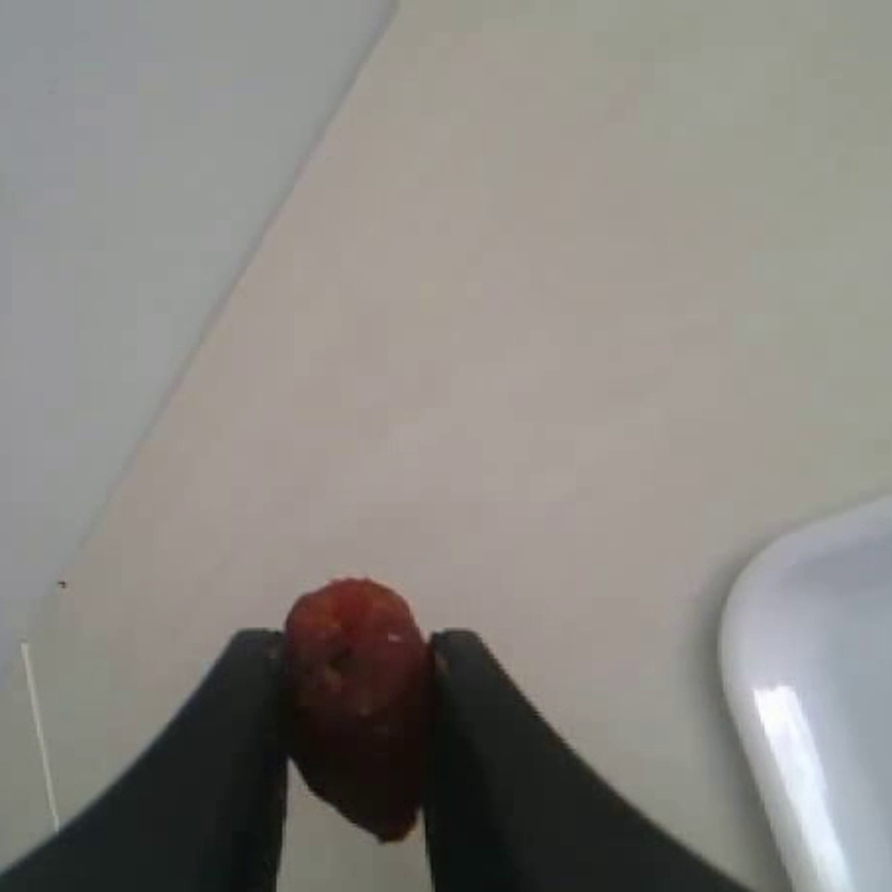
The gap between the jaw tips and the white tray located at (855, 618) is about 13 cm.
